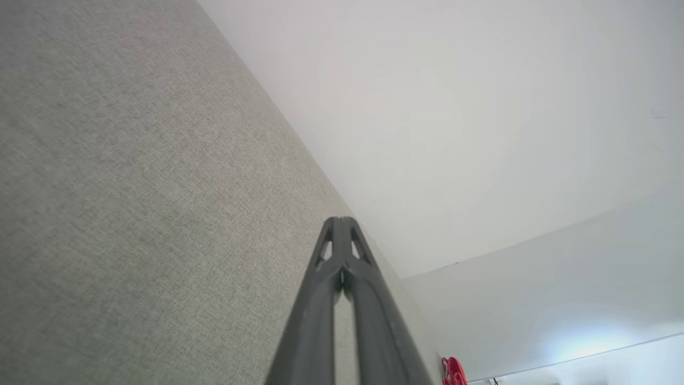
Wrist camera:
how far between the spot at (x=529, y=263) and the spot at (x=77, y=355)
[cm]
96.7 cm
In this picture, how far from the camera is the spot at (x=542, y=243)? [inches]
29.7 in
